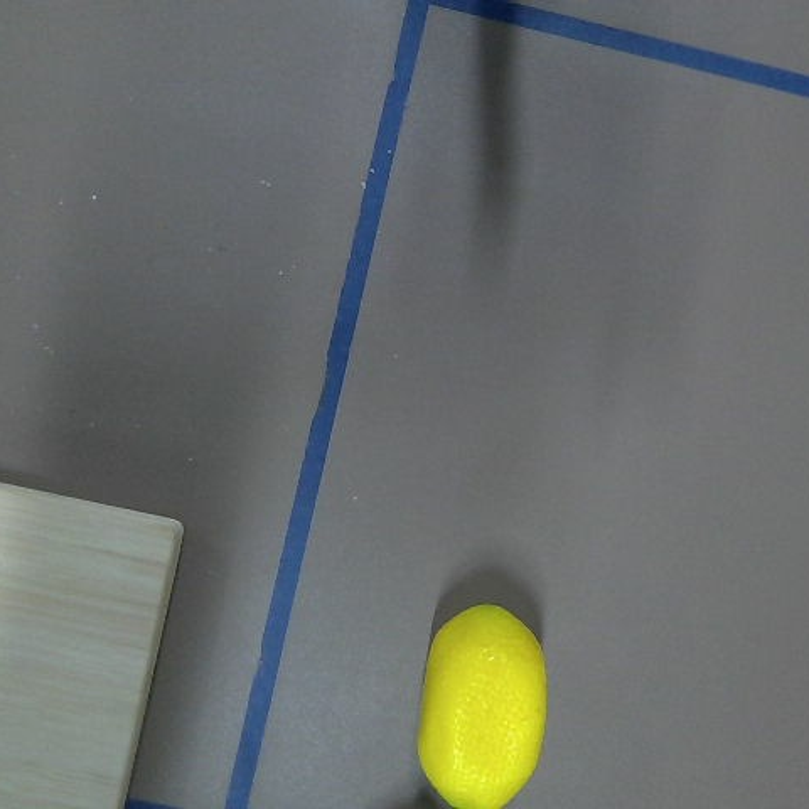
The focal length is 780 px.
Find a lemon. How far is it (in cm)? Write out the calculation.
Location: (484, 683)
Edge pixels: (421, 701), (544, 713)
Apparent span = sqrt((544 - 421)^2 + (713 - 701)^2) = 124 px
Physical span: about 5.1 cm
Distance = focal length * physical span / apparent span = 780 * 5.1 / 124 = 32.1 cm
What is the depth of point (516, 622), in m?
0.337
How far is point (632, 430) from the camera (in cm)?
36.5
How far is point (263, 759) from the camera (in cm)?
35.5
